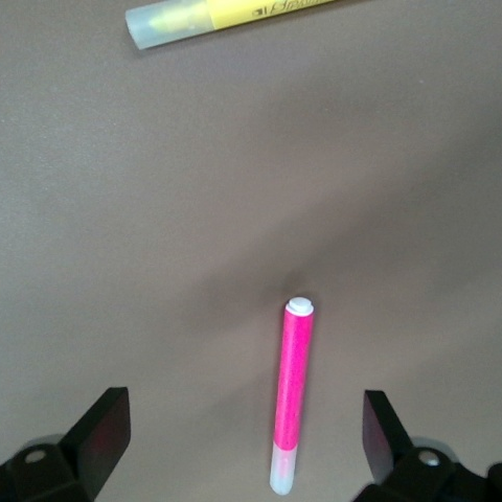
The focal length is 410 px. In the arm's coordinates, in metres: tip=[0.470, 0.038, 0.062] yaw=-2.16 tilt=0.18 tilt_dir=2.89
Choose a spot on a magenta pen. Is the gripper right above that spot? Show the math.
Magenta pen: at (297, 326)
Going straight down, the gripper lands at: (249, 321)
Gap right in the picture ≈ 0.027 m
Gap up in the picture ≈ 0.000 m
Picture right, in the arm's axes = (cos(yaw), sin(yaw)) = (cos(-2.16), sin(-2.16)) = (-0.556, -0.831)
Picture up, in the arm's axes = (-sin(yaw), cos(yaw)) = (0.831, -0.556)
Move = gap right * picture right + gap up * picture up = 0.027 * (-0.556, -0.831) + 0.000 * (0.831, -0.556) = (-0.015, -0.022) m
New position = tip + move = (0.470, 0.038) + (-0.015, -0.022) = (0.455, 0.016) m
Length of the move = sqrt((-0.015)^2 + (-0.022)^2) = 0.027 m
Lined up (within 0.02 m)? 0.027 >= 0.02, so no
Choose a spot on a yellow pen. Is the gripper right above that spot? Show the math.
Yellow pen: at (166, 21)
Going straight down, the gripper lands at: (249, 321)
Gap right in the picture ≈ -0.032 m
Gap up in the picture ≈ 0.152 m
Picture right, in the arm's axes = (cos(yaw), sin(yaw)) = (cos(-2.16), sin(-2.16)) = (-0.556, -0.831)
Picture up, in the arm's axes = (-sin(yaw), cos(yaw)) = (0.831, -0.556)
Move = gap right * picture right + gap up * picture up = -0.032 * (-0.556, -0.831) + 0.152 * (0.831, -0.556) = (0.144, -0.058) m
New position = tip + move = (0.470, 0.038) + (0.144, -0.058) = (0.614, -0.020) m
Length of the move = sqrt(0.144^2 + (-0.058)^2) = 0.155 m
Lined up (within 0.02 m)? 0.155 >= 0.02, so no
